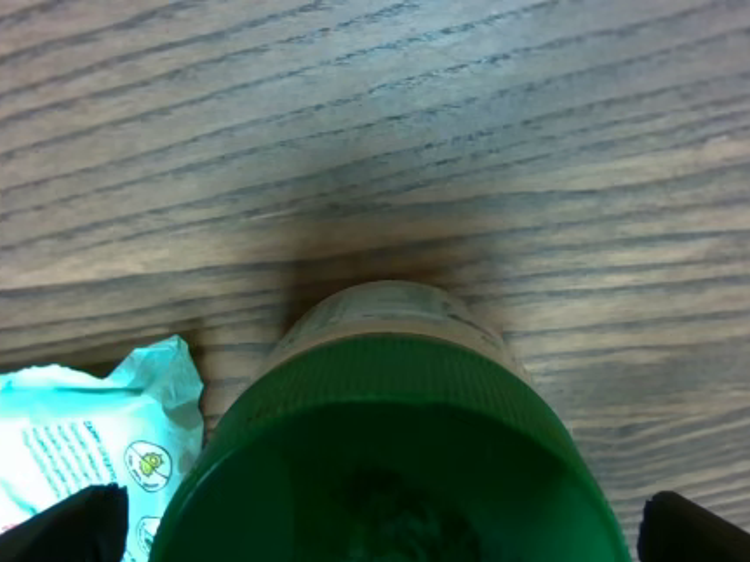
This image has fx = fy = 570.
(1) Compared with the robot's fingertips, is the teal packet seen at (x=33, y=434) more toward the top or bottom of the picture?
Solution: Top.
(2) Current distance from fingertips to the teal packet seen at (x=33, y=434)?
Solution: Approximately 8.8 cm.
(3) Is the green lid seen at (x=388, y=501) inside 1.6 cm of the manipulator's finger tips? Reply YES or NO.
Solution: NO
